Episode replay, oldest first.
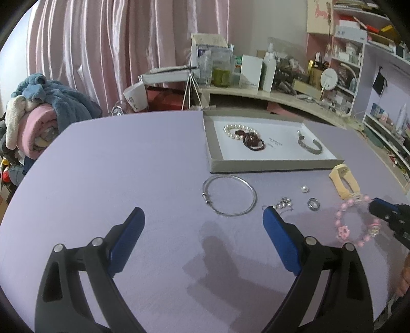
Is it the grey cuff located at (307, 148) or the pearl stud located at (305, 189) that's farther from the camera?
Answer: The grey cuff.
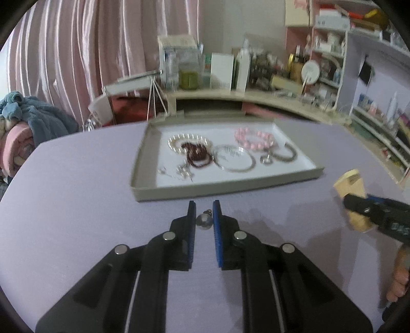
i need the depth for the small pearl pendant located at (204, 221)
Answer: 11.4 cm.
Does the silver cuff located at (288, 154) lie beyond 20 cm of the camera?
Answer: Yes.
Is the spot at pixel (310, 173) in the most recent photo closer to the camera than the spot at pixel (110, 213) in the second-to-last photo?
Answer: No.
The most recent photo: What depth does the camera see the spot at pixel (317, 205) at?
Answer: 18.7 cm.
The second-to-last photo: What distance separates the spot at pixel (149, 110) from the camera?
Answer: 66.5 cm.
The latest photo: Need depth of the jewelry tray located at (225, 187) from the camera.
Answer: 19.5 cm.
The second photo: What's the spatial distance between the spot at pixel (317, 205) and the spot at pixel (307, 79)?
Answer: 97.4 cm.
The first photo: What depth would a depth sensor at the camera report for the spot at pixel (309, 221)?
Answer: 17.3 cm.
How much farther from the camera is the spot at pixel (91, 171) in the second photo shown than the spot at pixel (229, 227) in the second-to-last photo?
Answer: 5.8 cm.
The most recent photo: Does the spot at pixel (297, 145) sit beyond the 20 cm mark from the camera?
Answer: Yes.
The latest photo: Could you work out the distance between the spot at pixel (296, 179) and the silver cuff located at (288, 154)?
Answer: 8.6 cm.
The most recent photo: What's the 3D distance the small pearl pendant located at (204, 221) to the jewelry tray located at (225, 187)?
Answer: 8.7 cm.
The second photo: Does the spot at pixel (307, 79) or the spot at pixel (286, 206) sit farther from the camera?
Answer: The spot at pixel (307, 79).
